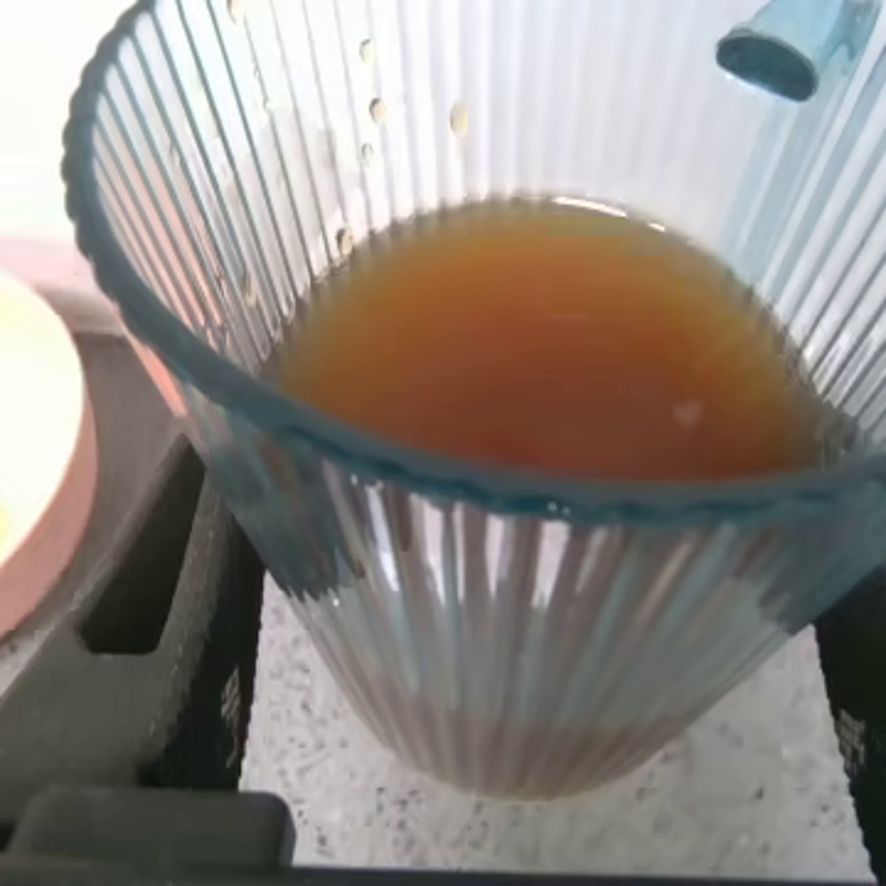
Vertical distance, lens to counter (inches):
10.8
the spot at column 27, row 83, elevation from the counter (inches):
4.3
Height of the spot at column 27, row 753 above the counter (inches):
7.9
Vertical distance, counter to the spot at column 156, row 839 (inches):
8.1
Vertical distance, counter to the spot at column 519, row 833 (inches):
0.0
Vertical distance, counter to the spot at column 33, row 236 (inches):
1.8
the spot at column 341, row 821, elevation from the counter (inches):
0.0
